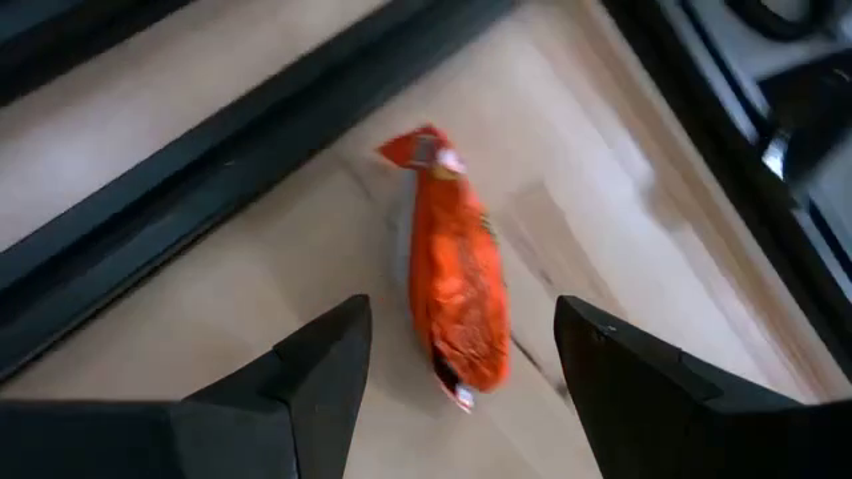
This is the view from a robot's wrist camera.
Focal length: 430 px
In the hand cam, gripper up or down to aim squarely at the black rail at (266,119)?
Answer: up
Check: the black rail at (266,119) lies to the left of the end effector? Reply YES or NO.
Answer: YES
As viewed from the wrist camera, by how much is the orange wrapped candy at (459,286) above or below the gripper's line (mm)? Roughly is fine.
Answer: 3 millimetres up
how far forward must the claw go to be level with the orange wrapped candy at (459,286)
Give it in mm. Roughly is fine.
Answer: 13 millimetres
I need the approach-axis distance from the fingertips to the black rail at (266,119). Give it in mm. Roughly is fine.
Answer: 31 millimetres
